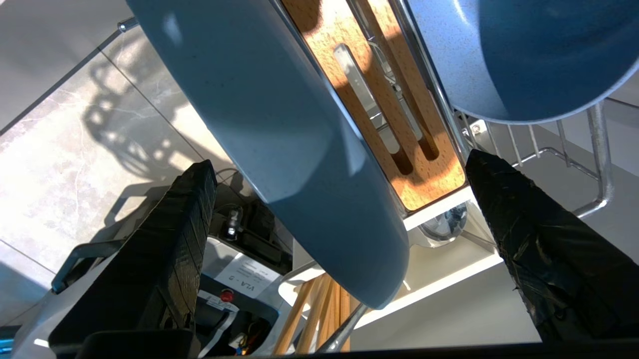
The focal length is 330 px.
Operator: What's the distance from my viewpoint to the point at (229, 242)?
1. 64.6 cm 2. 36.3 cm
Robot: 1. 64.6 cm
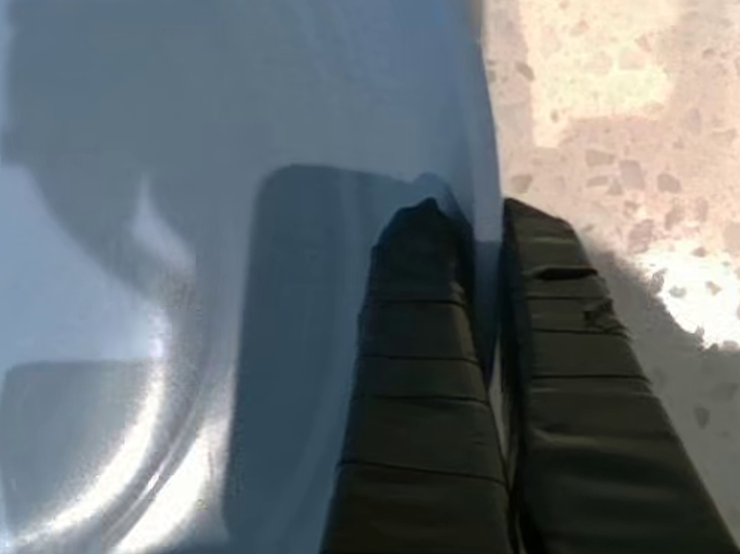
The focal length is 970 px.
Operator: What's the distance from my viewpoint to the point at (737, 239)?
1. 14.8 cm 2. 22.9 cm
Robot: 1. 14.8 cm
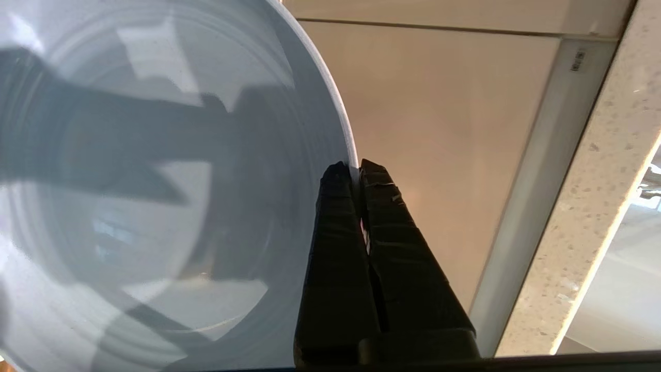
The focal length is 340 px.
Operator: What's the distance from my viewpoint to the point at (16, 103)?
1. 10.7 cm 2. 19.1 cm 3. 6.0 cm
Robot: 2. 19.1 cm
